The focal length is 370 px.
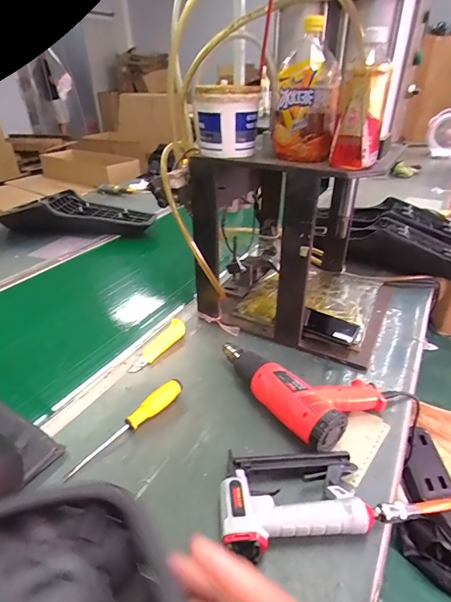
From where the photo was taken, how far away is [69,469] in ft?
1.81

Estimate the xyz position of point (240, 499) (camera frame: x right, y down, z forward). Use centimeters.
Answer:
(1.9, 25.0, 46.3)

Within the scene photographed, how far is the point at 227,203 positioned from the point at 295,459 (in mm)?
658

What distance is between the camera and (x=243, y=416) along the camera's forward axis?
642 millimetres

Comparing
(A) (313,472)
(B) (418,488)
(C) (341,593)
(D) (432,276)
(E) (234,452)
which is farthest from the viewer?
(B) (418,488)

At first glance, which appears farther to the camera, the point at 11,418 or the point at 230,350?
the point at 230,350

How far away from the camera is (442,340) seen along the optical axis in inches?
79.89

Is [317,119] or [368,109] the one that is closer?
[368,109]

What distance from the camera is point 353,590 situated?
419mm

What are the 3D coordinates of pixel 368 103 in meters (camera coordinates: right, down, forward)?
(0.206, -0.283, 0.526)

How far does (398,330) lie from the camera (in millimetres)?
828

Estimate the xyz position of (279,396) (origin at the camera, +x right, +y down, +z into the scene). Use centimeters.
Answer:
(8.8, 15.7, 60.3)

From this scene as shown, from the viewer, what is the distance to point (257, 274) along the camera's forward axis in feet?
3.43

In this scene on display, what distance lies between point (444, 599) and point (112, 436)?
1096 millimetres

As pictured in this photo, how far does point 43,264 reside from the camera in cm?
117.4

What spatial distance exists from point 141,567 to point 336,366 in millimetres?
610

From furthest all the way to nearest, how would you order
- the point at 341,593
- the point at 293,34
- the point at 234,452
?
1. the point at 293,34
2. the point at 234,452
3. the point at 341,593

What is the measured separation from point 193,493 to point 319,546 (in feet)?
0.58

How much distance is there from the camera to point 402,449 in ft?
1.93

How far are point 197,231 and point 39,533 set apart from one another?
0.63 metres

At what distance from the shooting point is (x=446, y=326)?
2.07 m

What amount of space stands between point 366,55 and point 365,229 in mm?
731

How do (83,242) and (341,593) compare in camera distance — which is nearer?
(341,593)
